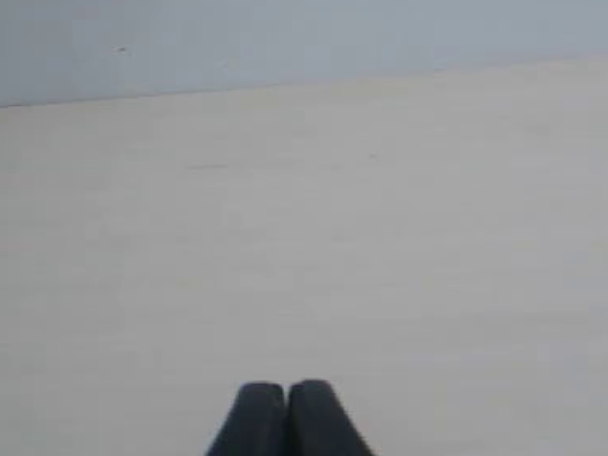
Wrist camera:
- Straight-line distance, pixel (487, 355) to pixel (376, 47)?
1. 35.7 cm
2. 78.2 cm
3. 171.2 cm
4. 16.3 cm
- 1.
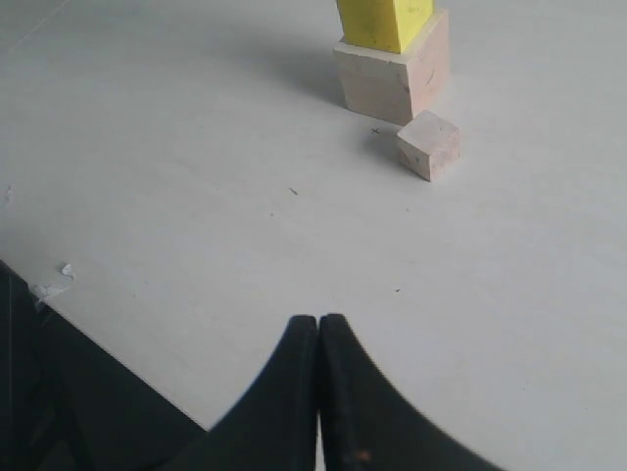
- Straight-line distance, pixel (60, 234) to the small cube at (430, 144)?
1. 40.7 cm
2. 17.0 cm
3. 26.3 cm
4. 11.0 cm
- 1.
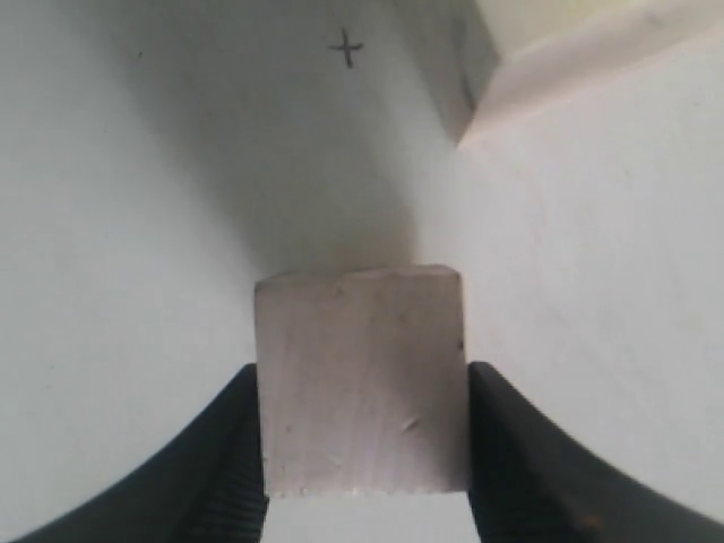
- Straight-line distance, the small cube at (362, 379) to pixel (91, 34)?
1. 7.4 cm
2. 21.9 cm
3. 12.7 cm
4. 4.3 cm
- 3.
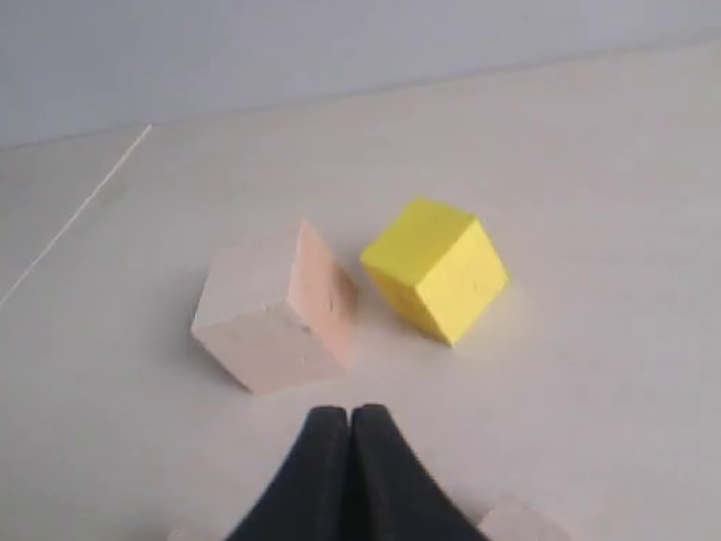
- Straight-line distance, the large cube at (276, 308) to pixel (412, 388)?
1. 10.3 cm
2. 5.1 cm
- 1.
